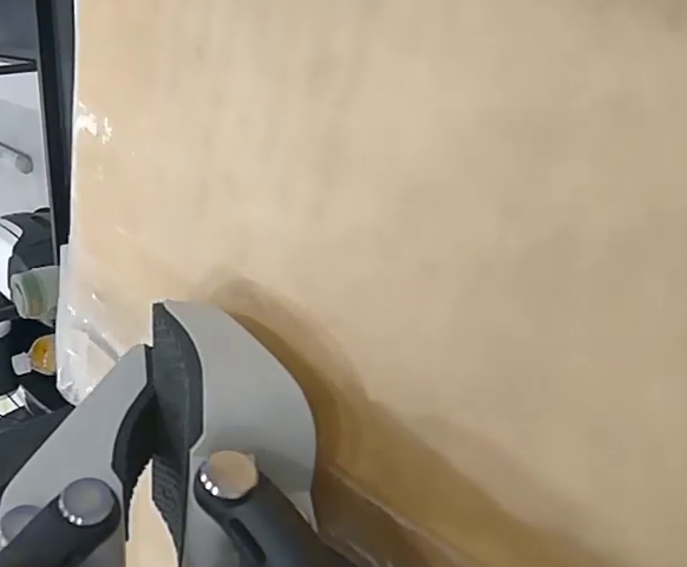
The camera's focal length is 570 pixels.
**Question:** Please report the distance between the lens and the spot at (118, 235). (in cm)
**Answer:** 13.3 centimetres.

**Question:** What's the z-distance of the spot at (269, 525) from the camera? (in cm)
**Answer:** 7.4 centimetres.

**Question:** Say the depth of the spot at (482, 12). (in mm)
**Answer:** 72 millimetres.

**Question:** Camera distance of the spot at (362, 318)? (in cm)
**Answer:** 9.4 centimetres.

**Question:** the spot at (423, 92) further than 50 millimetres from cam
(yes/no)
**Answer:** Yes.

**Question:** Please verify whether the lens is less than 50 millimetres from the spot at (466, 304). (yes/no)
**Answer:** No.

